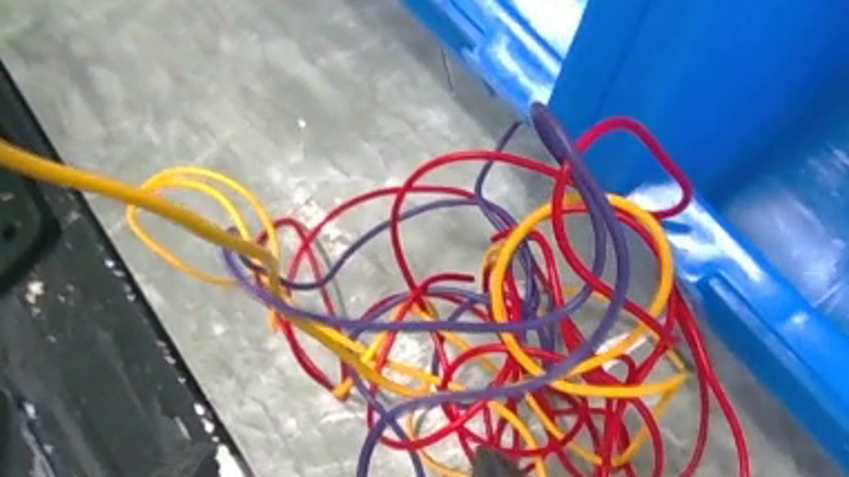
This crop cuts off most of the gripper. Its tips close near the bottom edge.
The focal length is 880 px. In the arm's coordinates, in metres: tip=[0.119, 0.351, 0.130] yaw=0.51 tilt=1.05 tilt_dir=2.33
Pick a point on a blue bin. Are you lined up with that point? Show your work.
Blue bin: at (832, 10)
Going straight down, the gripper lands at: (515, 469)
Offset right in the image ≈ 0.084 m
Offset up in the image ≈ 0.097 m
Image right, in the arm's axes = (cos(yaw), sin(yaw)) = (cos(0.51), sin(0.51)) = (0.873, 0.488)
Image up, in the arm's axes = (-sin(yaw), cos(yaw)) = (-0.488, 0.873)
Move = offset right * image right + offset up * image up = 0.084 * (0.873, 0.488) + 0.097 * (-0.488, 0.873) = (0.026, 0.126) m
New position = tip + move = (0.119, 0.351) + (0.026, 0.126) = (0.145, 0.477) m
Distance to move = sqrt(0.026^2 + 0.126^2) = 0.129 m
Lined up (within 0.02 m)? 0.129 >= 0.02, so no
